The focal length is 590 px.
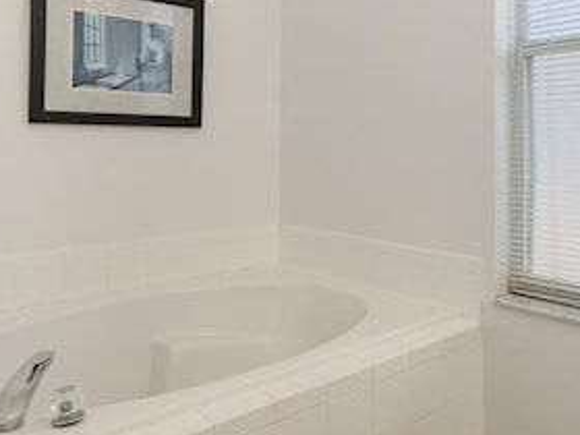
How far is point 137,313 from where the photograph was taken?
2.19 metres

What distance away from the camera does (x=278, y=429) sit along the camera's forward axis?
135 centimetres

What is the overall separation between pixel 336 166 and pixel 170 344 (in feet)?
2.87

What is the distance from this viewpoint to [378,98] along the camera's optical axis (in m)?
2.13

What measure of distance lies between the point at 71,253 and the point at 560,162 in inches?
64.0

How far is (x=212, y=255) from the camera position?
2.49 meters

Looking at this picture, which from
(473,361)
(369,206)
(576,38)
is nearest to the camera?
(576,38)

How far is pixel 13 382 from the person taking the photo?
1.39 m

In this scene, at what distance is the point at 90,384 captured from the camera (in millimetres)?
2090

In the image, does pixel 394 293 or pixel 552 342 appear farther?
pixel 394 293

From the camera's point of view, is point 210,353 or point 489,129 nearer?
point 489,129

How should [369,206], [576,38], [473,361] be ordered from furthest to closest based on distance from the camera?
[369,206], [473,361], [576,38]

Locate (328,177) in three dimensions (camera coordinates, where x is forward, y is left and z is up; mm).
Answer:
(2397, -164, 171)

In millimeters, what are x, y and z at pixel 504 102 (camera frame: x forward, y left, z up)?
(1736, -665, 355)

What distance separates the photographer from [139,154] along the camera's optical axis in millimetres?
2274

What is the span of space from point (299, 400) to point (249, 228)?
1.28m

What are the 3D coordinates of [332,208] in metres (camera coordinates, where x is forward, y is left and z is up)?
(2.40, -0.18, 0.05)

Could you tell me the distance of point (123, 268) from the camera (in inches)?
89.4

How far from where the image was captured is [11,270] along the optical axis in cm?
206

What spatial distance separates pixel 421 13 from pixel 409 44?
4.6 inches

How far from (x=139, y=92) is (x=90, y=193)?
1.31 ft

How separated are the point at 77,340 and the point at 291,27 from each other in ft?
4.75

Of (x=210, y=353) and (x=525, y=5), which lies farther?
(x=210, y=353)
